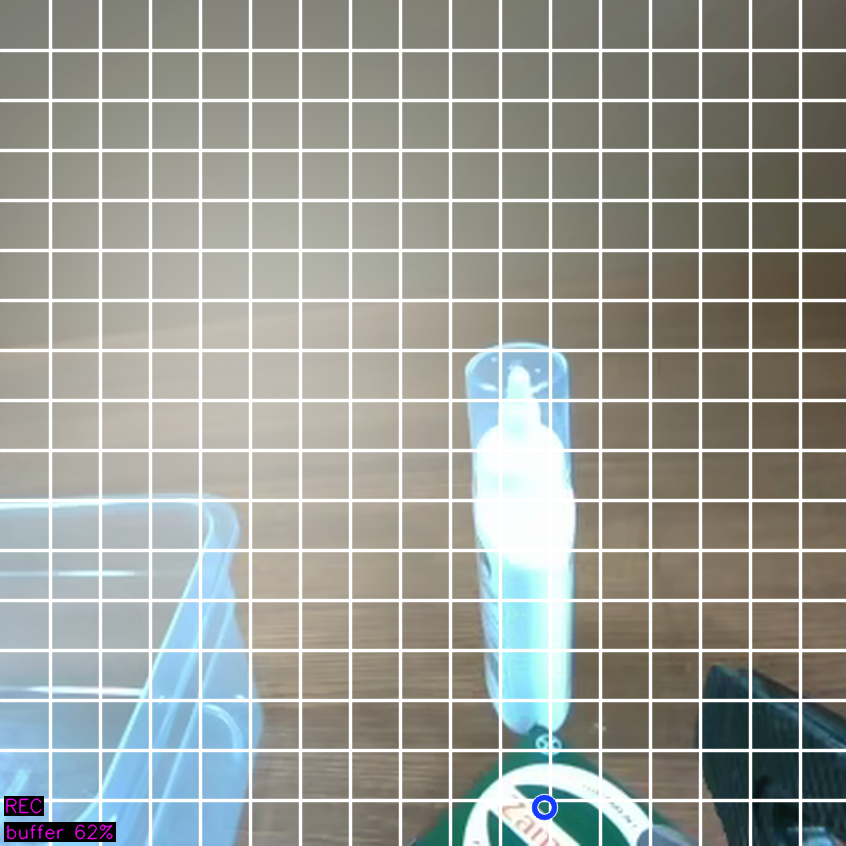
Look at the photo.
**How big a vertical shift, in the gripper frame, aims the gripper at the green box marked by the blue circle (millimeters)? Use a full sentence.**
In the tool frame, the up-or-down offset from the tool line to the green box marked by the blue circle is 124mm down.

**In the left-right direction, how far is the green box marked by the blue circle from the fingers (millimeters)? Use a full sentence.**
Seen from the wrist camera, the green box marked by the blue circle is offset from the fingertips by 56mm to the right.

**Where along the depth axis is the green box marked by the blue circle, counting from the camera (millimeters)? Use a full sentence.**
Seen from the camera, the green box marked by the blue circle lies at a depth of 222mm.

